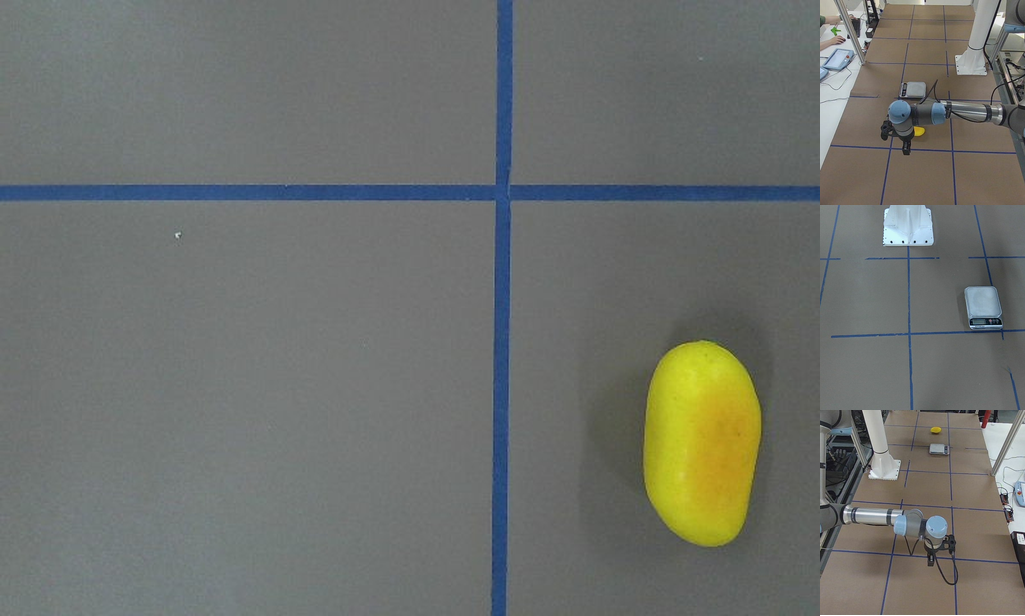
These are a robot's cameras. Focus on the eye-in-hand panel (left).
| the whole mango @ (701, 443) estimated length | 11.6 cm |
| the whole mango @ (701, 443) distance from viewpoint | 33.1 cm |
